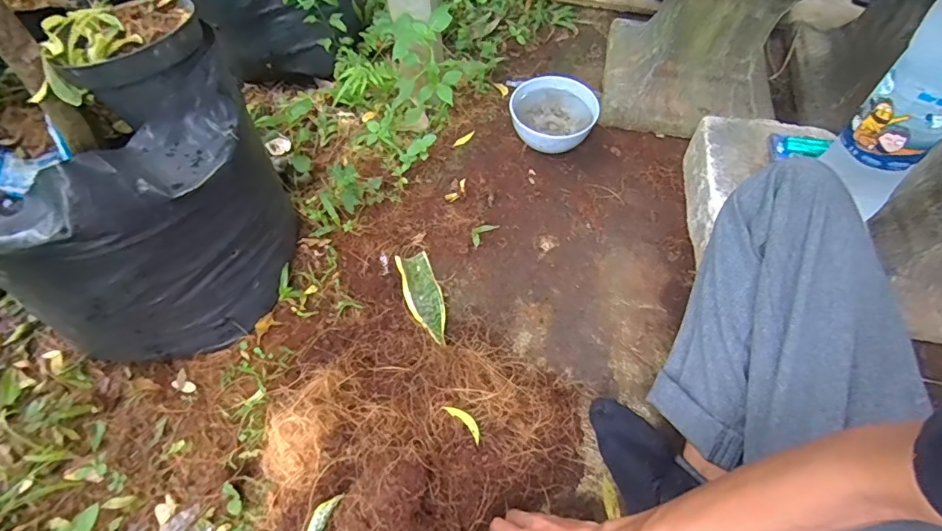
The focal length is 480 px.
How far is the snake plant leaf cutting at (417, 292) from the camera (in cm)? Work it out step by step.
Edge pixels: (418, 253), (441, 345)
Physical span ≈ 13.5 cm
Span in the image = √((441 − 418)² + (345 − 253)²) = 95 px
Distance from the camera = focal length × physical span ÷ span in the image = 480 × 13.5 ÷ 95 = 68.2 cm
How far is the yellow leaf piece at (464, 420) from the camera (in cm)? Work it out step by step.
Edge pixels: (444, 406), (479, 443)
Physical span ≈ 5.6 cm
Span in the image = √((479 − 444)² + (443 − 406)²) = 51 px
Distance from the camera = focal length × physical span ÷ span in the image = 480 × 5.6 ÷ 51 = 52.7 cm
